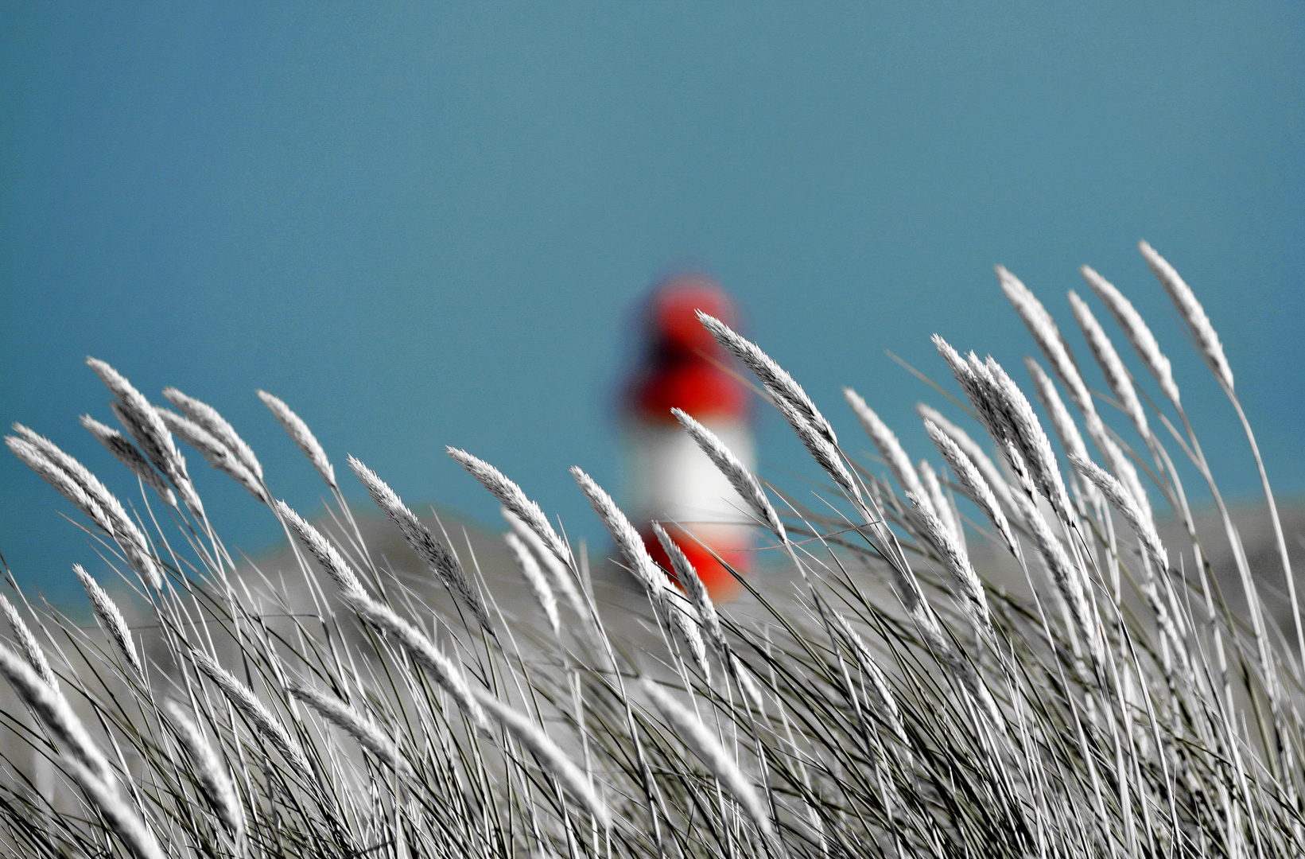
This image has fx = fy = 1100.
Q1. Length of the straight line joining the grass seed head located at column 1134, row 332 and the white feathery grass plume located at column 1064, row 576? Give it in centimeters.
A1. approx. 42.1 cm

Q2. Jaw opening for the white feathery grass plume located at column 1064, row 576? Give it in centimeters.
A2. approx. 2.6 cm

Q3. I'd like the distance from the camera to the grass seed head located at column 1134, row 332. Give it in centimeters.
A3. approx. 126.9 cm

Q4. I wonder which is bigger, the white feathery grass plume located at column 1064, row 576 or the grass seed head located at column 1134, row 332.
A4. the grass seed head

Q5. Width across the grass seed head located at column 1134, row 332, please. Give it in centimeters.
A5. approx. 2.6 cm

Q6. Range to the white feathery grass plume located at column 1064, row 576? Give it in centimeters.
A6. approx. 98.2 cm

